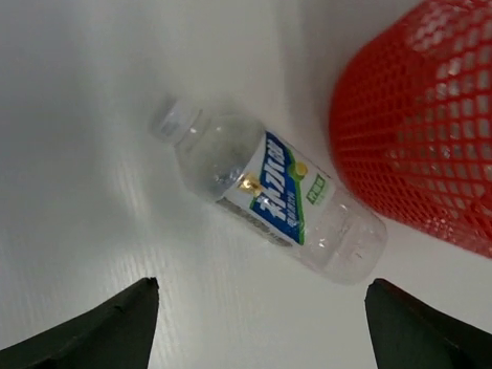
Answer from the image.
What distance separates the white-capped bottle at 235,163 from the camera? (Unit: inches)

The depth of the white-capped bottle at 235,163 is 10.9 inches.

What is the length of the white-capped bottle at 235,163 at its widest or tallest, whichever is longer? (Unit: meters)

The estimate for the length of the white-capped bottle at 235,163 is 0.207 meters.

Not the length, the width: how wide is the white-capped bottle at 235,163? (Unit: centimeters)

Side to side, the width of the white-capped bottle at 235,163 is about 6.2 centimeters.

